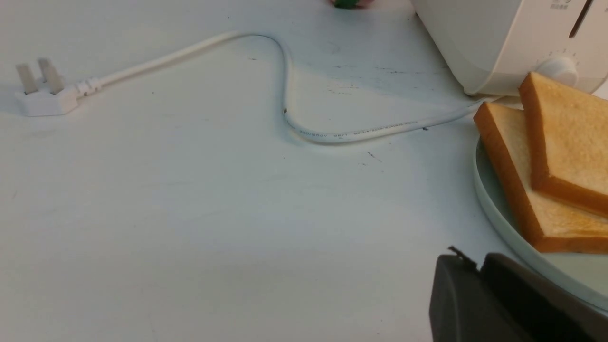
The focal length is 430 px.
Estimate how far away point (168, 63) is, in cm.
37.4
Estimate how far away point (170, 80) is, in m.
0.36
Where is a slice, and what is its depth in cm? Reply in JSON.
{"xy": [560, 228], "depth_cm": 25.0}
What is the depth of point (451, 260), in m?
0.11
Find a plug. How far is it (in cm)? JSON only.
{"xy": [47, 99], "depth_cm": 30.1}
